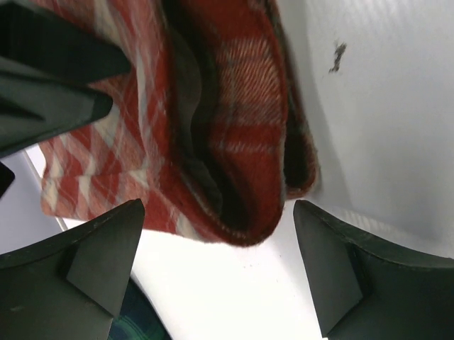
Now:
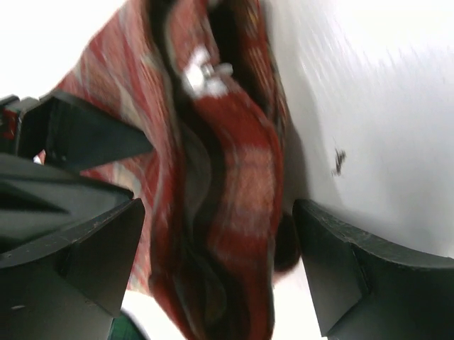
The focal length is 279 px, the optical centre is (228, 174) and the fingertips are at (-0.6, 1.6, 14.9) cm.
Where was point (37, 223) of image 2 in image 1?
[10, 130]
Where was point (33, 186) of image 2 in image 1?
[3, 84]
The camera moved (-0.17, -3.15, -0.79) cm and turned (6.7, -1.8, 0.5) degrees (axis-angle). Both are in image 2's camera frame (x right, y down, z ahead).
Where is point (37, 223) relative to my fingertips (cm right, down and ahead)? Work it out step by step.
Same point in image 1: (10, 130)
Lens distortion: small
Corrected for the turn = (10, 130) rotated by (-6.7, 1.8, -0.5) degrees = (26, 165)
Parallax in y = 165 - 223 = -58 px
Pixels from centre = 165 - 174 = -9 px
Depth = (focal length × move down - pixels from centre × move ahead) / parallax = (279 × (-3.15) - (-9) × (-0.79)) / (-58) = (-878.85 - 7.11) / (-58) = -885.96 / (-58) = 15.3 cm
Right of the camera ≈ -10.6 cm
Down from the camera ≈ 2.8 cm
Offset = (right, down, depth) - fingertips = (-10.6, 2.8, 15.3) - (-0.6, 1.6, 14.9) = (-10.0, 1.2, 0.4) cm
Between the fingers? no
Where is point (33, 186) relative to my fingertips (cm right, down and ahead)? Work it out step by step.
Same point in image 1: (3, 84)
Lens distortion: small
Corrected for the turn = (3, 84) rotated by (-6.7, 1.8, -0.5) degrees = (23, 122)
Parallax in y = 122 - 186 = -64 px
Pixels from centre = 122 - 174 = -52 px
Depth = (focal length × move down - pixels from centre × move ahead) / parallax = (279 × (-3.15) - (-52) × (-0.79)) / (-64) = (-878.85 - 41.08) / (-64) = -919.93 / (-64) = 14.4 cm
Right of the camera ≈ -10.2 cm
Down from the camera ≈ 0.7 cm
Offset = (right, down, depth) - fingertips = (-10.2, 0.7, 14.4) - (-0.6, 1.6, 14.9) = (-9.6, -0.9, -0.5) cm
Between the fingers? no
